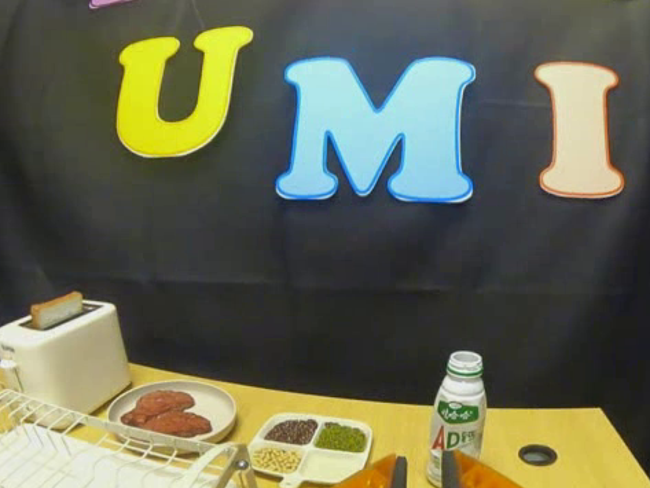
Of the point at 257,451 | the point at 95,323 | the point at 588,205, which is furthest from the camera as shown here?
the point at 588,205

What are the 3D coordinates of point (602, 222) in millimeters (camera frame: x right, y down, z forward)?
(488, -54, 694)

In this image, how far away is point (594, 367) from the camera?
28.17 inches

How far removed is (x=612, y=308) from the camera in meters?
0.699

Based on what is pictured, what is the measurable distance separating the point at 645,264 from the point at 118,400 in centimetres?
95.0

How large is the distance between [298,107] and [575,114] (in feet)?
1.640

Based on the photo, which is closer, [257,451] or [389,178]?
[257,451]

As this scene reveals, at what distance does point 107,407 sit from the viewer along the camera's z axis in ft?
2.082

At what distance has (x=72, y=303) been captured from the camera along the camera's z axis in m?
0.658

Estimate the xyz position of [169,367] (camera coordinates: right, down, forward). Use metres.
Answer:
(-0.345, 0.289, 0.896)

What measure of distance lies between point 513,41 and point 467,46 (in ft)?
0.285

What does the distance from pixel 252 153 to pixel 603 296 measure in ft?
2.352

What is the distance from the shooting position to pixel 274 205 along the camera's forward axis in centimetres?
81.8

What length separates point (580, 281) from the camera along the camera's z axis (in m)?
0.712

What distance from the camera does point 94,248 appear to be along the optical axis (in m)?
0.903

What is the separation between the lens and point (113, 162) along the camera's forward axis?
34.52 inches

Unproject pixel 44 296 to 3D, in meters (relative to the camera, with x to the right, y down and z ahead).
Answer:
(-0.703, 0.122, 0.945)

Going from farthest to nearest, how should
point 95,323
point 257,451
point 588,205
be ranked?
point 588,205 > point 95,323 > point 257,451

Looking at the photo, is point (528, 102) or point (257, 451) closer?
point (257, 451)

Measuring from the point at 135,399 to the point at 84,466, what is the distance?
196mm

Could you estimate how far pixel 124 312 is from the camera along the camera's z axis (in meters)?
0.904

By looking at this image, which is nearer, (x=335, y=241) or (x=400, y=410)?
(x=400, y=410)

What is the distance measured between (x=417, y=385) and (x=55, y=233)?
88.7 cm
